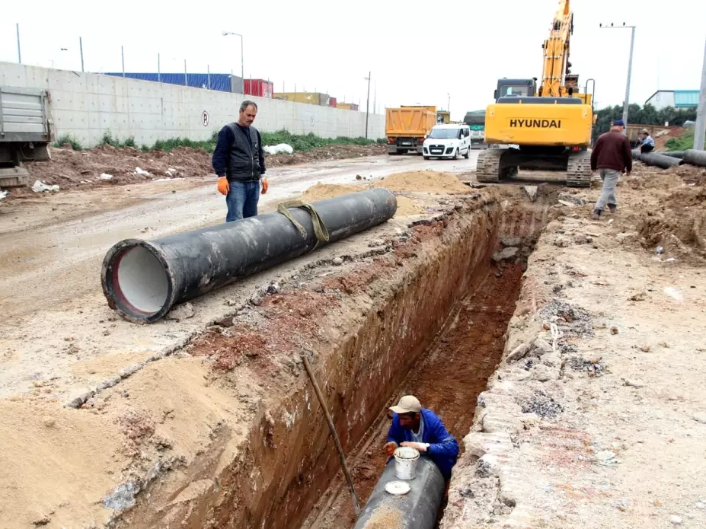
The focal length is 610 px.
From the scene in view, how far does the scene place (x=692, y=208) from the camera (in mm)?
10805

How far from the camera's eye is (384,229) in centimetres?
899

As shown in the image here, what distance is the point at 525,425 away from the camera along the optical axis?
3821mm

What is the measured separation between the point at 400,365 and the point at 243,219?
3.09m

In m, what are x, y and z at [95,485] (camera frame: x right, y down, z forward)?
(-1.31, 1.13, 3.06)

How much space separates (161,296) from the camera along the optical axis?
211 inches

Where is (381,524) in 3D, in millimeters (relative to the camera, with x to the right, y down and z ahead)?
(179, 1665, 3897)

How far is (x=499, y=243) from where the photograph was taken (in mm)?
14166

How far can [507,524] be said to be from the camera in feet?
9.67

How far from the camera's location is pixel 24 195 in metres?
12.5

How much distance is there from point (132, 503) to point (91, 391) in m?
0.86

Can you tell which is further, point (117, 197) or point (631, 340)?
point (117, 197)

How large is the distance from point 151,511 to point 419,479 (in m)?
1.96

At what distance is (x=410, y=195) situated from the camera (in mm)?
12419

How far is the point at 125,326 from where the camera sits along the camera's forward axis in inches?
193

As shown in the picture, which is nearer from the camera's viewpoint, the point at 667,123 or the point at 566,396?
the point at 566,396

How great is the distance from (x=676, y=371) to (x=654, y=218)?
227 inches

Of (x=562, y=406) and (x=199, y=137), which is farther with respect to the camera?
(x=199, y=137)

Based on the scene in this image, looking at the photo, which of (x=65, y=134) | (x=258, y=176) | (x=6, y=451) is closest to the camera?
(x=6, y=451)

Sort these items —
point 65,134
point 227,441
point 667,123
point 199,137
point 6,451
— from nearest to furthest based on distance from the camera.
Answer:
point 6,451 → point 227,441 → point 65,134 → point 199,137 → point 667,123

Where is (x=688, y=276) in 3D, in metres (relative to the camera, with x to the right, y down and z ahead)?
(3.88, 0.14, 7.16)

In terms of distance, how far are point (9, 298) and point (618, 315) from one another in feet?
18.9

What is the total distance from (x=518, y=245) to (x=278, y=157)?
1369cm
